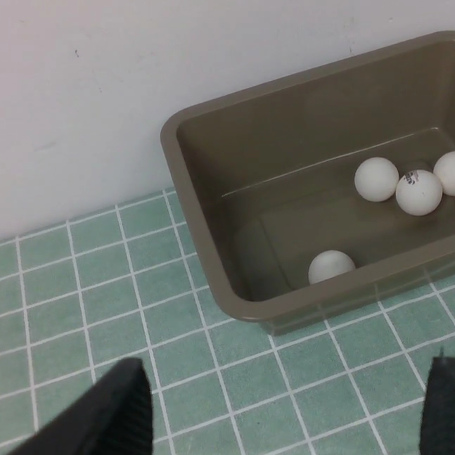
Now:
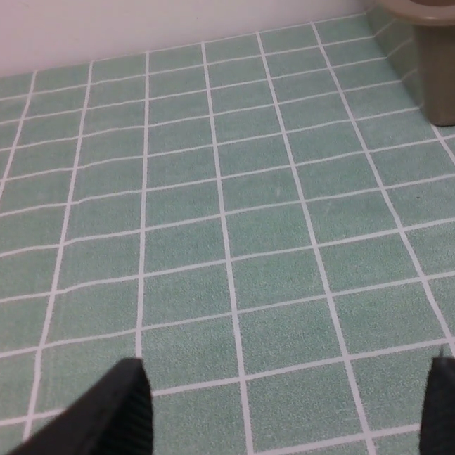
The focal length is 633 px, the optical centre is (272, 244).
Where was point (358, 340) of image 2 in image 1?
out of view
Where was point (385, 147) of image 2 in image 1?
[232, 362]
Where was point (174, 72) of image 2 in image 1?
[45, 268]
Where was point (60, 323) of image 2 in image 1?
out of view
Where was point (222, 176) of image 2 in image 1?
hidden
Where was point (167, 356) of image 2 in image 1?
out of view
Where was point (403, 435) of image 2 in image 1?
out of view
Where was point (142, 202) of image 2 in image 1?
hidden
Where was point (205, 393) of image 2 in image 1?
out of view
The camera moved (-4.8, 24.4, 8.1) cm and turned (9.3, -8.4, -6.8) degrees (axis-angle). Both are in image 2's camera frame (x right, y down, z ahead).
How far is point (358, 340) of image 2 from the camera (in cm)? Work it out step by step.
Match in image 1: out of view, so can't triangulate
Depth: about 30.3 cm
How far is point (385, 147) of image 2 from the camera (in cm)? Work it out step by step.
Match in image 1: (232, 362)
Lens distortion: small
With the camera's turn undone = (232, 362) rotated by (-9.3, 8.4, 6.8) degrees = (305, 472)
Parallax in y = 472 - 147 = 325 px
Pixels from centre = 472 - 244 = 228 px
Depth = (focal length * move down - pixels from centre * move ahead) / parallax = (633 * 24.4 - 228 * 8.1) / 325 = (15445.2 - 1846.8) / 325 = 13598.4 / 325 = 41.8 cm
